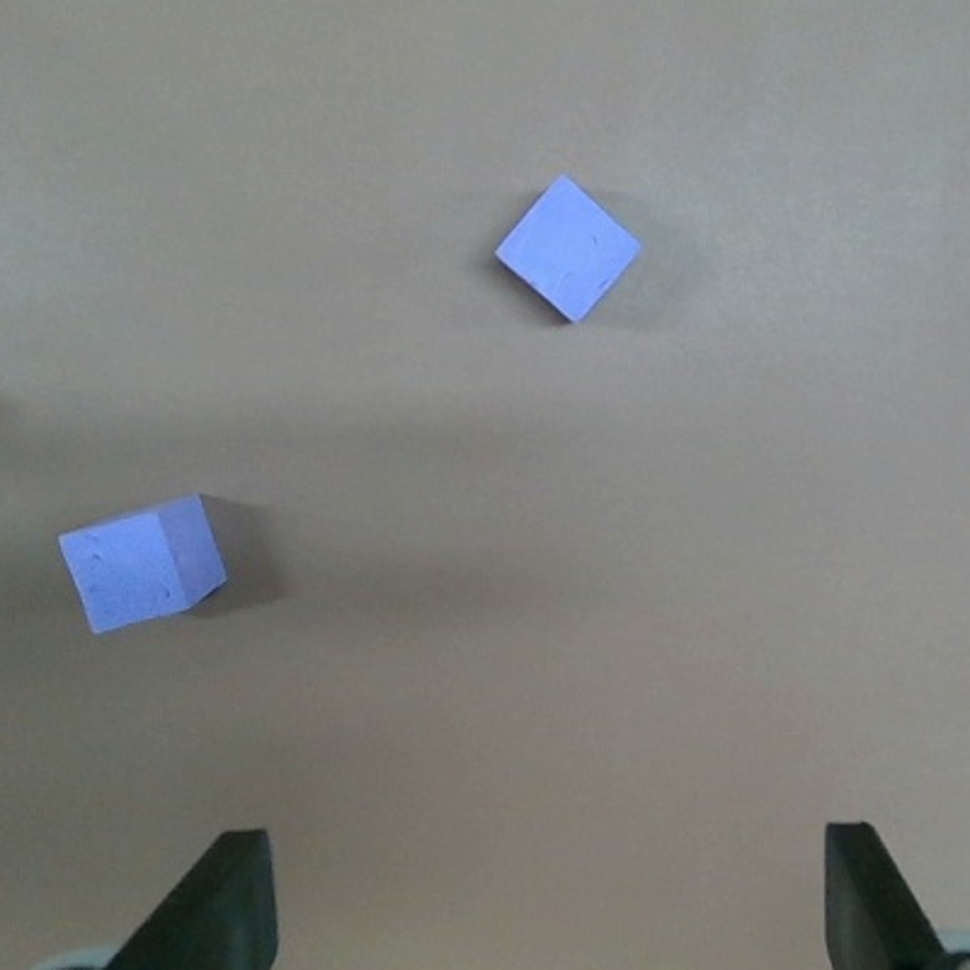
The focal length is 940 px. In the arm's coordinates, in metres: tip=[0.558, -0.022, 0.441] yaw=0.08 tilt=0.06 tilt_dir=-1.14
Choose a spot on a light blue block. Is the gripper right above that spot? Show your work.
Light blue block: at (568, 248)
Going straight down, the gripper lands at: (575, 466)
Gap right in the image ≈ -0.001 m
Gap up in the image ≈ 0.133 m
Image right, in the arm's axes = (cos(yaw), sin(yaw)) = (cos(0.08), sin(0.08)) = (0.997, 0.080)
Image up, in the arm's axes = (-sin(yaw), cos(yaw)) = (-0.080, 0.997)
Move = gap right × image right + gap up × image up = -0.001 × (0.997, 0.080) + 0.133 × (-0.080, 0.997) = (-0.012, 0.133) m
New position = tip + move = (0.558, -0.022) + (-0.012, 0.133) = (0.546, 0.111) m
Distance to move = √((-0.012)² + 0.133²) = 0.134 m
Lined up (within 0.02 m)? 0.134 ≥ 0.02, so no
